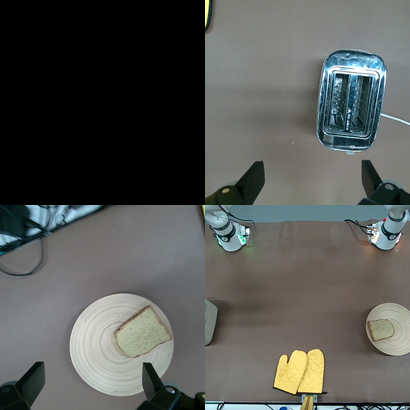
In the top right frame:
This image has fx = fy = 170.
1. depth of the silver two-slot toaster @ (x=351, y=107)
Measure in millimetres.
398 millimetres
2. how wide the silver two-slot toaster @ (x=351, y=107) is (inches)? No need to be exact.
6 inches
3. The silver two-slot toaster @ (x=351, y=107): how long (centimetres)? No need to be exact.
26 centimetres
